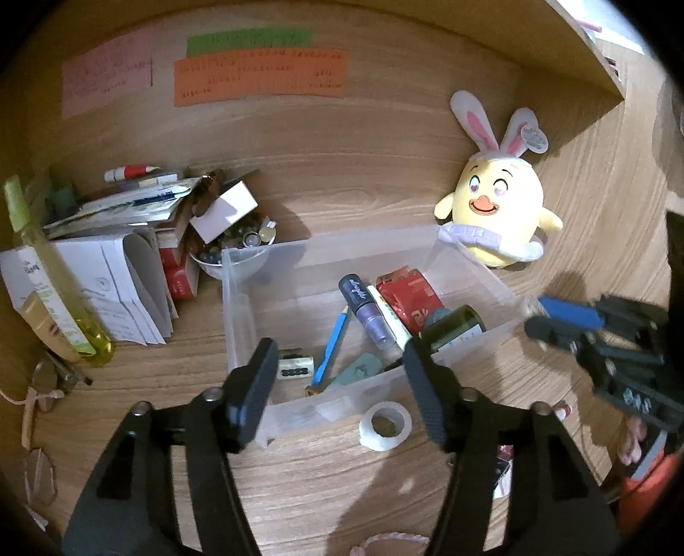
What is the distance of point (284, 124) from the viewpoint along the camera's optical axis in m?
0.280

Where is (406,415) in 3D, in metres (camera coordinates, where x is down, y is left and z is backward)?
(0.108, -0.050, -0.180)

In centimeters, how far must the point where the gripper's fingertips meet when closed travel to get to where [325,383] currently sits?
10.8

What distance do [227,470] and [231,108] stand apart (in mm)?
331

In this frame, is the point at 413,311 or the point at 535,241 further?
the point at 535,241

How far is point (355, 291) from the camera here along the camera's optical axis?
0.905 feet

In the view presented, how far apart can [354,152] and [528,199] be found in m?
0.255

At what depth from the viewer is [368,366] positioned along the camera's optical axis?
0.727ft

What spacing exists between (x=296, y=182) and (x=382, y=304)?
19.6 centimetres

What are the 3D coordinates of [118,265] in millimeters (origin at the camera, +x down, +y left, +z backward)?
(-9, 179, -155)

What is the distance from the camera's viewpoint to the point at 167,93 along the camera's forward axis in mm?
198

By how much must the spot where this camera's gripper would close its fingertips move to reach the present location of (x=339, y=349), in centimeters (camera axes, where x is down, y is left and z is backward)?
(3.7, 0.2, -12.3)

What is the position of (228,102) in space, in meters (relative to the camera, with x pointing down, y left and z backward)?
(-0.204, 0.132, -0.238)

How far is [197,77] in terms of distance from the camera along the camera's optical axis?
0.664 ft

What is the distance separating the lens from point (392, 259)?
0.317 metres

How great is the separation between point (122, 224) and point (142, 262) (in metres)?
0.041

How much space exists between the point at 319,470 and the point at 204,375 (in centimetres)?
13.5

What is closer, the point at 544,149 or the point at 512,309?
the point at 512,309

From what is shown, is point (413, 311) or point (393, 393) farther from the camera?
point (413, 311)

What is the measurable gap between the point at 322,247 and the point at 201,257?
138 millimetres

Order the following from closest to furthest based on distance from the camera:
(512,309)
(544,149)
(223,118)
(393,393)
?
(393,393) < (512,309) < (223,118) < (544,149)

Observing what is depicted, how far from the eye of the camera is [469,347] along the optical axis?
0.581 ft

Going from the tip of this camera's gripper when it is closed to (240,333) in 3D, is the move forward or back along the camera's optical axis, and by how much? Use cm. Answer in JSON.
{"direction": "forward", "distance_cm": 5.7}

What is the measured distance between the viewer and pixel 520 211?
11.61 inches

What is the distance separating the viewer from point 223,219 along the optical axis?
10.08 inches

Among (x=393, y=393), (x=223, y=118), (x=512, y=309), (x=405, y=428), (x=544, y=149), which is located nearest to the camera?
(x=405, y=428)

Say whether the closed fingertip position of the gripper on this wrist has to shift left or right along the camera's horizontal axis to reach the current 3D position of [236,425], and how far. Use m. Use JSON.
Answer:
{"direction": "left", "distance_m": 0.031}
